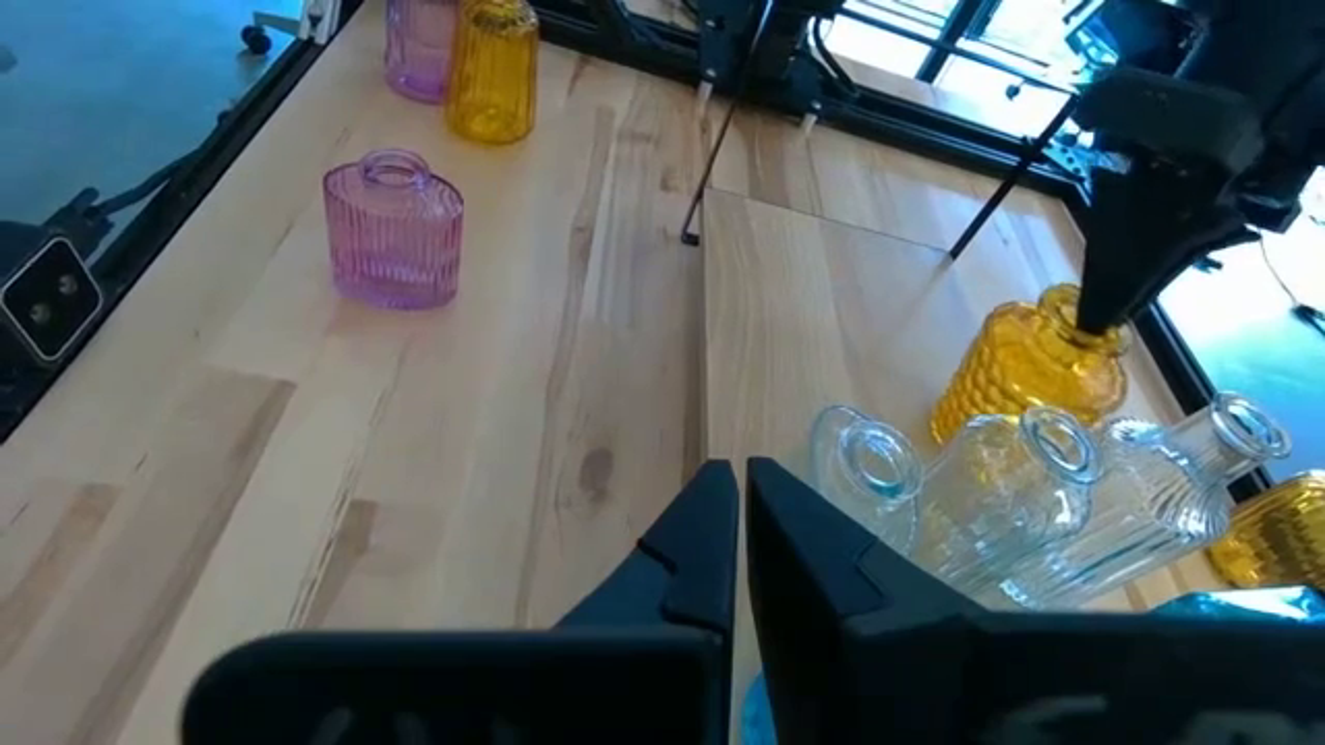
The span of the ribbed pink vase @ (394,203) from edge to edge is 67 mm.
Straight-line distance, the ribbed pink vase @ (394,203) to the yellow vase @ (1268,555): 565 mm.
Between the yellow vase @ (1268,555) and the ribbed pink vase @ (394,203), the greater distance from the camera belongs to the yellow vase.
